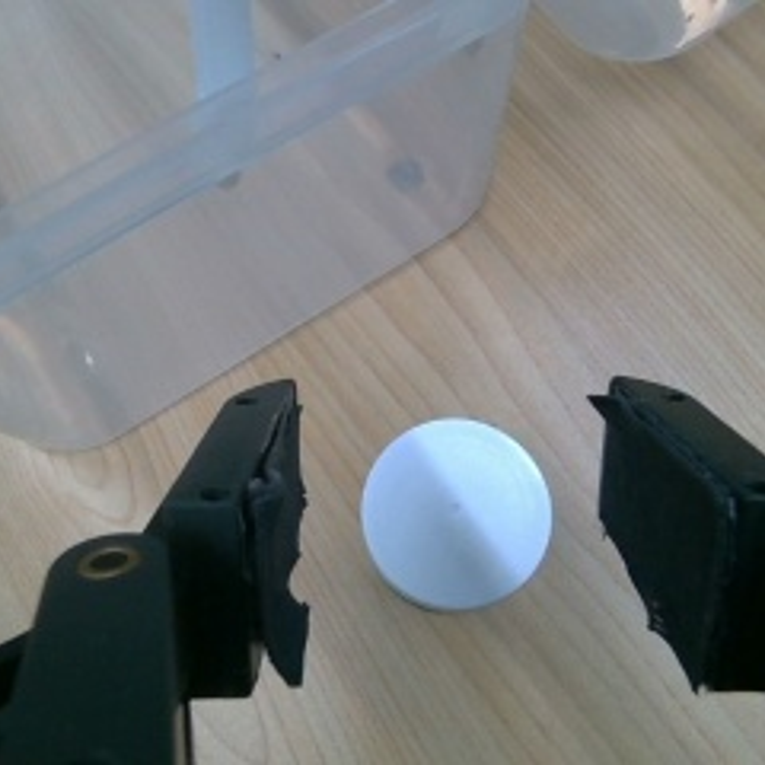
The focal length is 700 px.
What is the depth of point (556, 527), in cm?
19.7
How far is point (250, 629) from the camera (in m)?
0.074
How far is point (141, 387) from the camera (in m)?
0.188
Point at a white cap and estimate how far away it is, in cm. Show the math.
Pixel: (454, 514)
Opposite edges: (361, 514), (553, 514)
Size in pixels = 553 − 361 = 192 px
Physical size ≈ 4.0 cm
Depth = focal length × physical size ÷ size in pixels = 700 × 4.0 ÷ 192 = 14.6 cm
